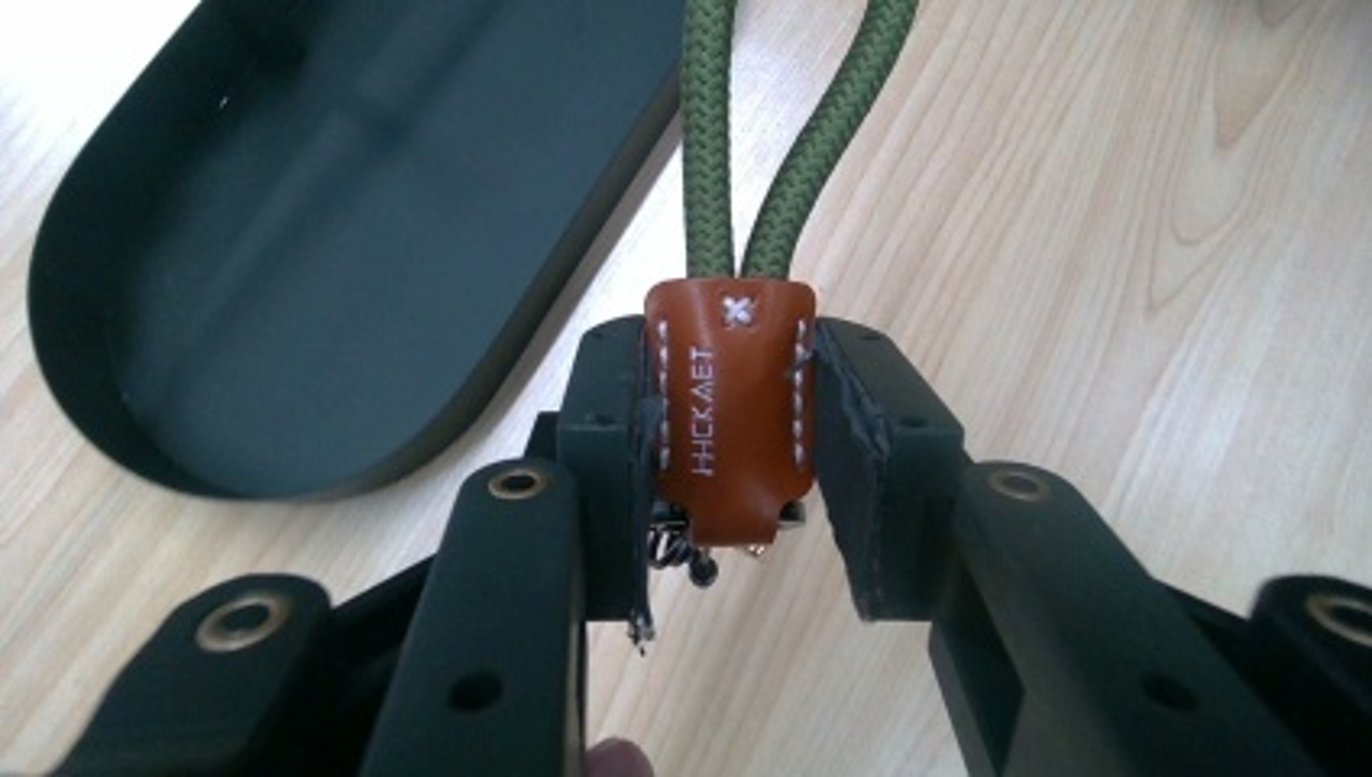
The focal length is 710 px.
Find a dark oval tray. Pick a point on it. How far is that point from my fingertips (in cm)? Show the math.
Where the fingertips would meet: at (748, 401), depth ≈ 11.2 cm
Dark oval tray: at (344, 182), depth ≈ 25.7 cm
Forward = object depth - fingertip depth = 25.7 - 11.2 = 14.5 cm
Right of the fingertips ≈ -13.6 cm
Down from the fingertips ≈ -7.8 cm
Total distance = √(forward² + right² + down²) = √(14.5² + (-13.6)² + (-7.8)²) = 21.4 cm
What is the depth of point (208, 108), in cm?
25.6
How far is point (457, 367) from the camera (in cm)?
24.2
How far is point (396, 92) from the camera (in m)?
0.26
